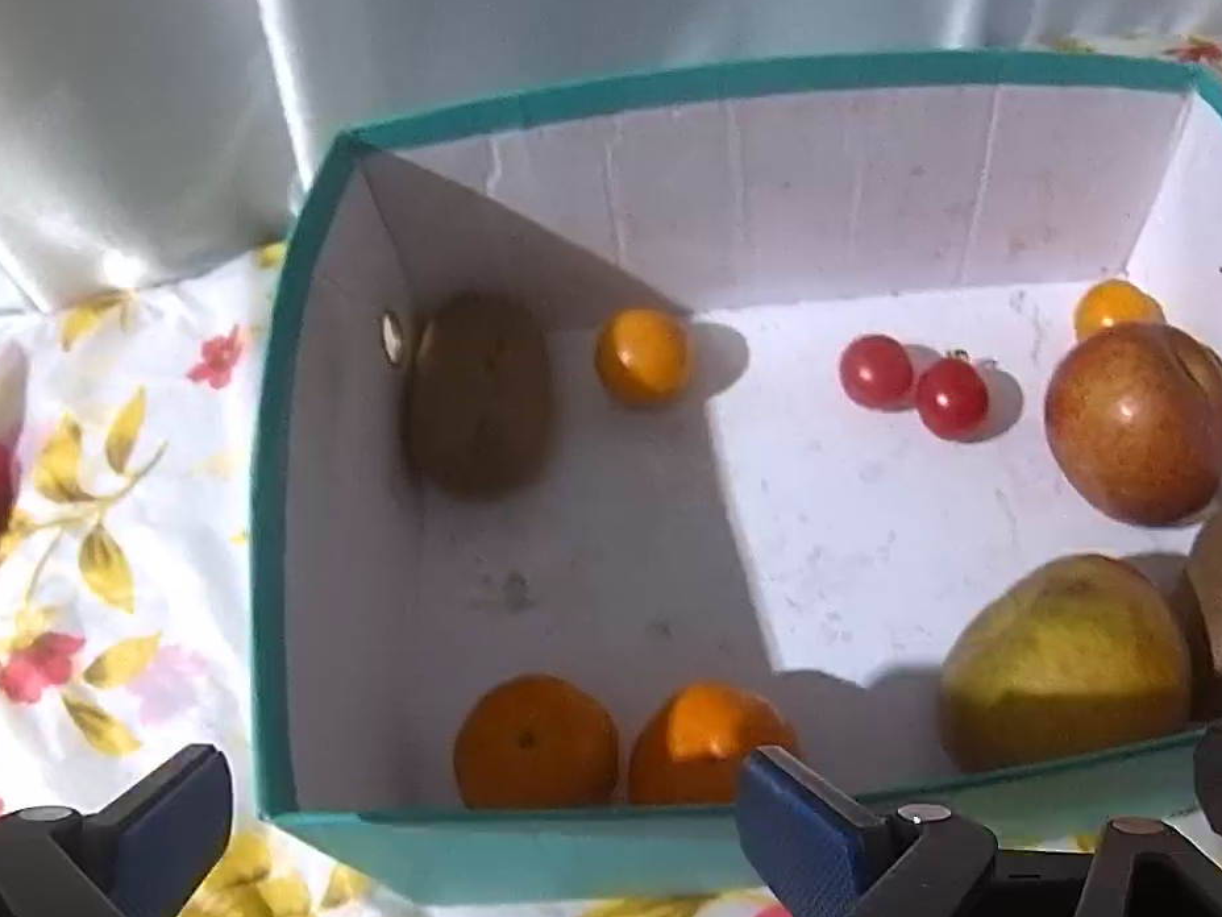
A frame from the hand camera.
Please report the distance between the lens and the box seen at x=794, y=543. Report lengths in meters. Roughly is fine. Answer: Around 0.30 meters.
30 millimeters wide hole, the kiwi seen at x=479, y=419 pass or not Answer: No.
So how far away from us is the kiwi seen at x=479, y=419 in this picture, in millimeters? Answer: Around 305 millimeters.
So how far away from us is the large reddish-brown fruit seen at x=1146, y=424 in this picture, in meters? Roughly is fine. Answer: Around 0.24 meters.
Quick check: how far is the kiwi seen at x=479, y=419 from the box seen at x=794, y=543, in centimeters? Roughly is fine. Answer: Around 11 centimeters.
